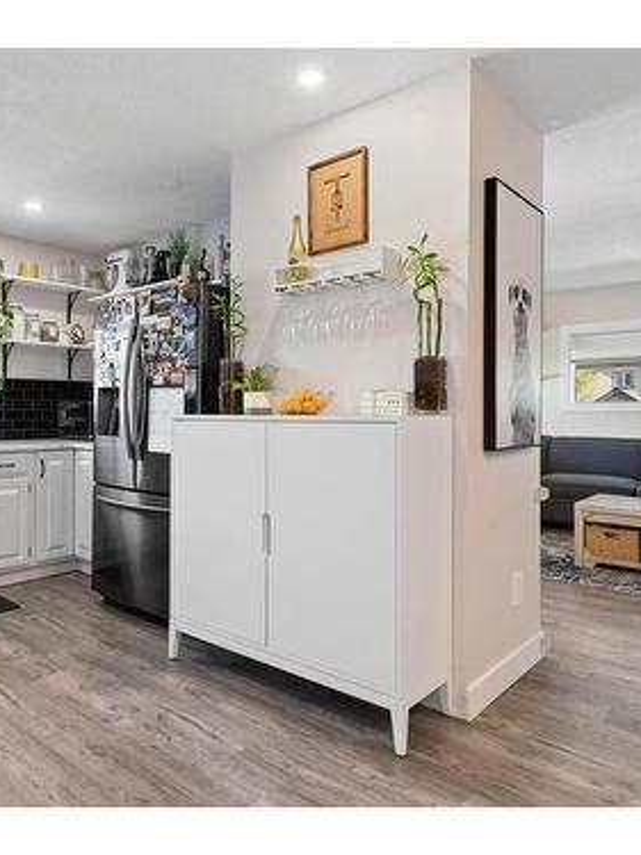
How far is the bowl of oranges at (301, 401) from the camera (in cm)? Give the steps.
Edges: (274, 402), (329, 401)
Real span: about 22.6 cm
Span in the image = sqrt((329 - 274)^2 + (402 - 401)^2) = 55 px
Focal length: about 600 px
Depth = focal length * real span / span in the image = 600 * 22.6 / 55 = 246.5 cm
